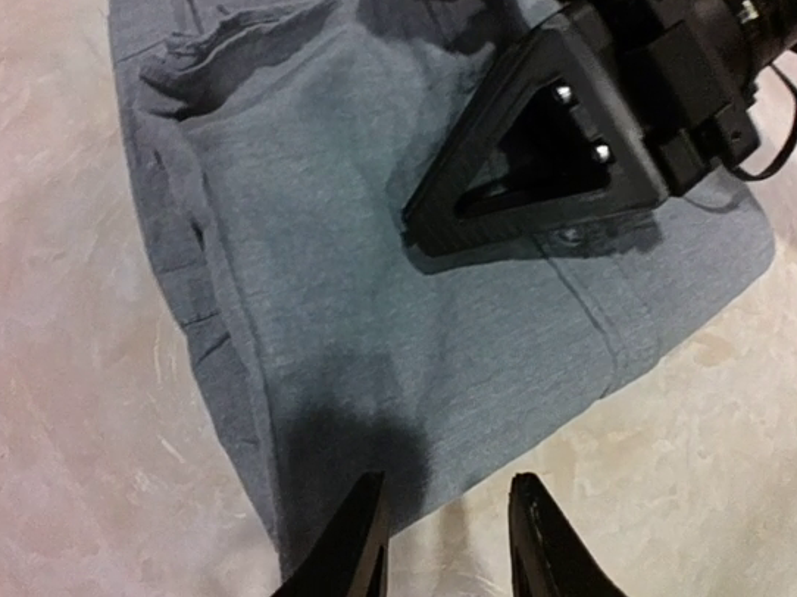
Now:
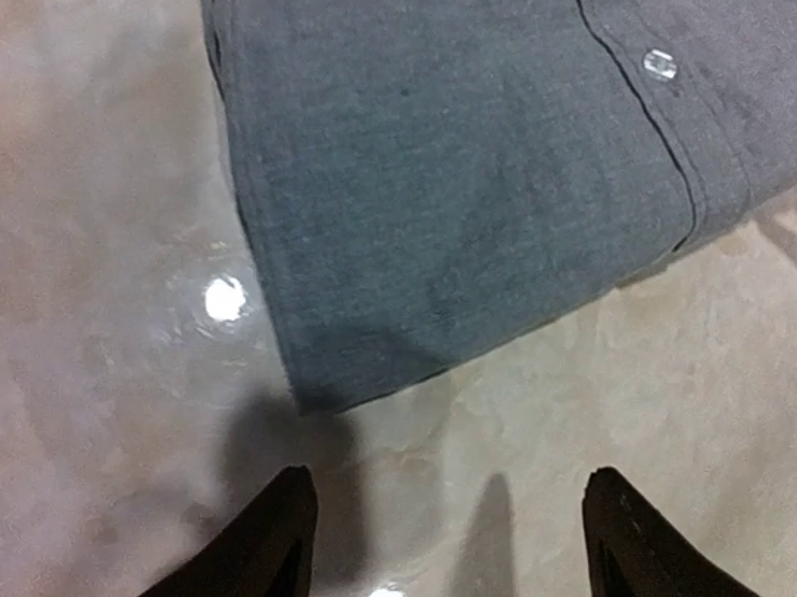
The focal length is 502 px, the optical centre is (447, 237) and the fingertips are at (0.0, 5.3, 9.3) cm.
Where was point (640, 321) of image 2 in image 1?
[617, 463]
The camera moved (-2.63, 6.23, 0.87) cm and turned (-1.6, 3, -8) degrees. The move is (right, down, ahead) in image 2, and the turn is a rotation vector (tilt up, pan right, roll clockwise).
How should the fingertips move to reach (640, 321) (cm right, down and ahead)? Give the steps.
Match in image 1: (617, 463)
Lens distortion: too large to triangulate
Depth by eye ≈ 17.7 cm
Right of the camera ≈ 7.2 cm
Down from the camera ≈ 3.1 cm
Offset = (right, down, depth) - fingertips = (7.2, 3.1, 17.7) - (0.0, 5.3, 9.3) = (7.2, -2.2, 8.4) cm
Is that point where the fingertips would close? no
